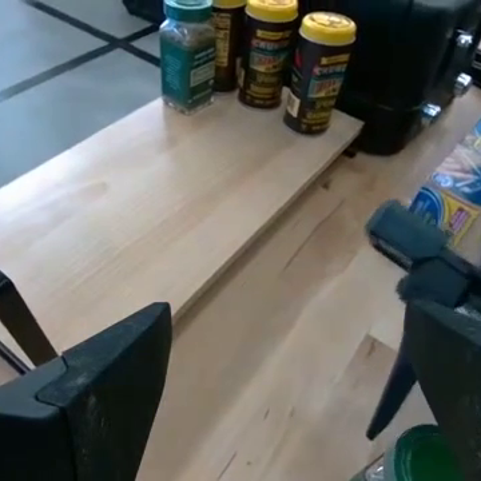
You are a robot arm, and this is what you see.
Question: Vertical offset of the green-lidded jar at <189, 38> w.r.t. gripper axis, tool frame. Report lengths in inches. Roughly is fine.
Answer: up 4 inches

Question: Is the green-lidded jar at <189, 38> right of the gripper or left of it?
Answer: left

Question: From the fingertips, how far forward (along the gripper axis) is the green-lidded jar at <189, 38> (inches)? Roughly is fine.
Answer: roughly 14 inches

